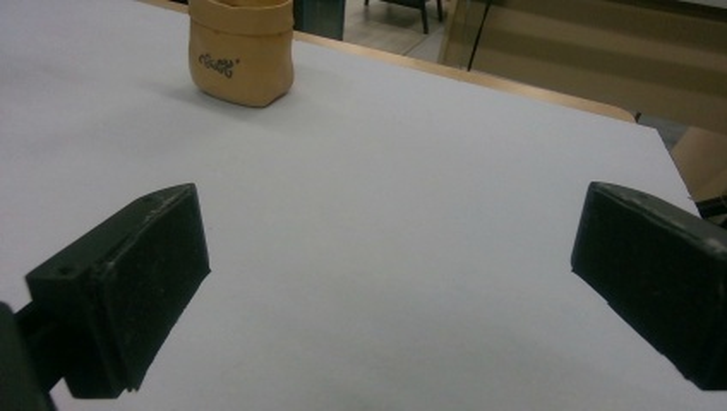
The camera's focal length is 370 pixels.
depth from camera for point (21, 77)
31.0cm
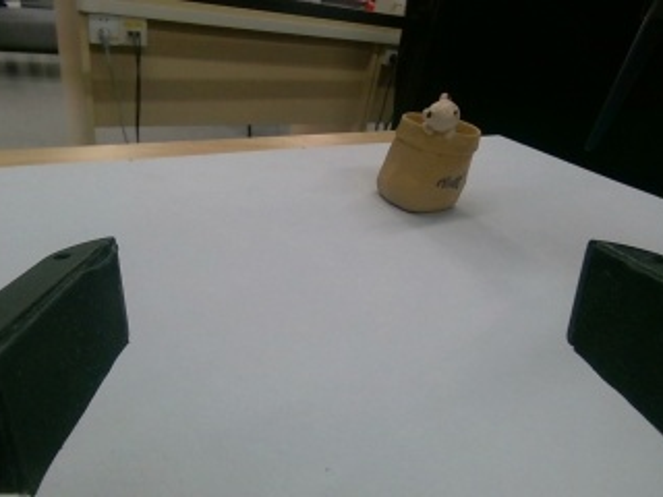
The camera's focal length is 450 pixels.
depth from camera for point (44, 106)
264.2cm
